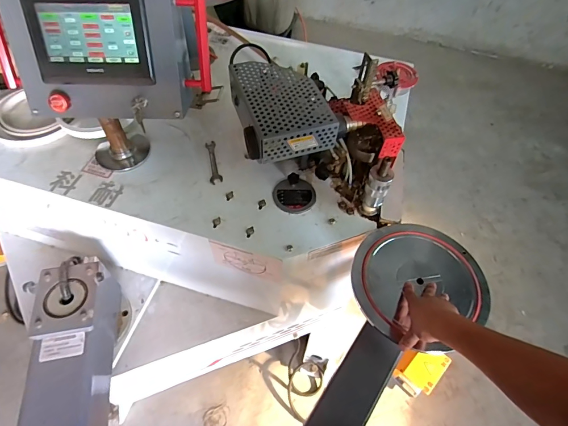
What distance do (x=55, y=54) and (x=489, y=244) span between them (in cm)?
209.1

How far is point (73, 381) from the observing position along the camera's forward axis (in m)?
0.842

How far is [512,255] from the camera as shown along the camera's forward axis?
191.7 cm

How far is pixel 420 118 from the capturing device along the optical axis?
2684mm

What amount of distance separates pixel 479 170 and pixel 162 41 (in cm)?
227.5

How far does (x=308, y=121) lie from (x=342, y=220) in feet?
0.868

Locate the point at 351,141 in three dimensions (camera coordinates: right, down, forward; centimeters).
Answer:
(16.4, -17.5, 86.9)

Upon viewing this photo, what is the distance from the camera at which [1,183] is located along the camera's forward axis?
3.087ft

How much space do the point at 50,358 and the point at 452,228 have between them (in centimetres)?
193.3

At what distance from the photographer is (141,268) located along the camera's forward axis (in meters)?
1.180

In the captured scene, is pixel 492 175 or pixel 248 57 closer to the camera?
pixel 248 57

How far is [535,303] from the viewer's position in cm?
180.1

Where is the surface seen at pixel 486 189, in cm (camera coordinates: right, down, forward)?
(121.7, -14.2, 214.4)

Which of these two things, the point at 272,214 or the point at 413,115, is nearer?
the point at 272,214

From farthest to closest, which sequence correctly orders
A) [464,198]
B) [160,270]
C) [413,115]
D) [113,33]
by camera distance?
[413,115], [464,198], [160,270], [113,33]

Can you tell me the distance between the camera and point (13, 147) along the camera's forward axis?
3.152ft

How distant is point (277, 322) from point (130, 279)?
686mm

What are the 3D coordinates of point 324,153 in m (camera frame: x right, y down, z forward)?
(0.105, -0.156, 0.939)

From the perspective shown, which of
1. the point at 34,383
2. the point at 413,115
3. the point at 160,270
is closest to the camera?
the point at 34,383

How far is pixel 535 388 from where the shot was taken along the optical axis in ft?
1.436

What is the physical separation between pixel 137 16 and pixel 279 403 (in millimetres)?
1396

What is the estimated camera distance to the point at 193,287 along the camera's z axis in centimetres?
115.0
